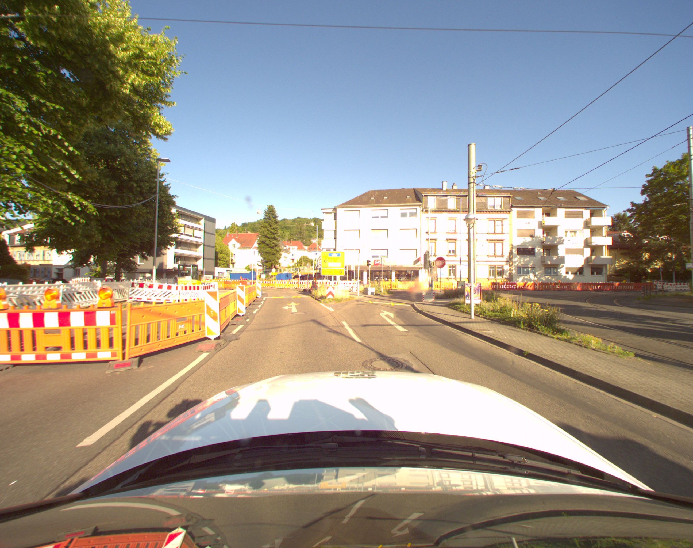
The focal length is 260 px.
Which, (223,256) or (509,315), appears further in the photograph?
(223,256)

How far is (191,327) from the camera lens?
5.89 meters

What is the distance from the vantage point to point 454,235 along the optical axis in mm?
37616

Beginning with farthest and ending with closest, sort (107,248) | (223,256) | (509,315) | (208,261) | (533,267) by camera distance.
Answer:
(223,256), (208,261), (533,267), (107,248), (509,315)

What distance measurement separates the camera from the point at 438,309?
1162 cm

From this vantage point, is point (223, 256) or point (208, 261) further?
point (223, 256)

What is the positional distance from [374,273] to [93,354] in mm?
35127

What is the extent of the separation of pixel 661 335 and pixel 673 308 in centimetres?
1170

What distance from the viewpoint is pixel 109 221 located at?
14.3 m

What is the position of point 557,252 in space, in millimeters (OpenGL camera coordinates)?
(30385, 2928, -38131)

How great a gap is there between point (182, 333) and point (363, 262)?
32.6 meters

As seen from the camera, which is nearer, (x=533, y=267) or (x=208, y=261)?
(x=533, y=267)

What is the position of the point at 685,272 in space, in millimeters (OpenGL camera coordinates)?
(48492, -63, -37637)

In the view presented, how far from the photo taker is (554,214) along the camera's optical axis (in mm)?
38917

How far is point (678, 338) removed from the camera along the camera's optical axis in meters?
7.19

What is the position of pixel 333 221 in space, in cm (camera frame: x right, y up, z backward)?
(-284, 779, -4054)

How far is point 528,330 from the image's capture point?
278 inches

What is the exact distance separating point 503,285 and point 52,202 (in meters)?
38.4

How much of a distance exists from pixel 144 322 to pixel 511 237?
43.3 m

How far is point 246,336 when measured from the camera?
703 centimetres

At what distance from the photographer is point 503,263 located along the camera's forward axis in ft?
124

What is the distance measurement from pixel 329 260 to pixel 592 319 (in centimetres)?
1435

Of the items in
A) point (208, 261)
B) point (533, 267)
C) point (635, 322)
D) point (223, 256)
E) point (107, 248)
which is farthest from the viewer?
point (223, 256)
